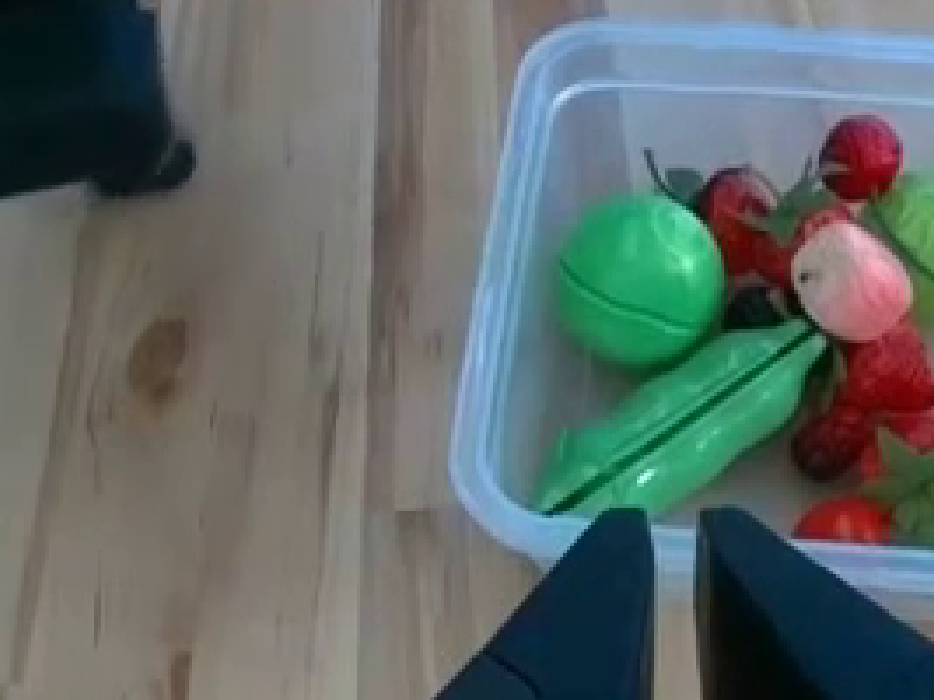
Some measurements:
Question: Depth to the green round fruit at (641, 267), please.
Answer: Around 35.8 cm

Question: Test: the green round fruit at (641, 267) width greater than 3 cm? (yes/no)
Answer: Yes

Question: Can you estimate how wide the produce at (851, 285) actually is?
Answer: Around 3.7 cm

Question: How far is the produce at (851, 285) to the pea pod at (704, 411)?
Answer: Around 5.7 cm

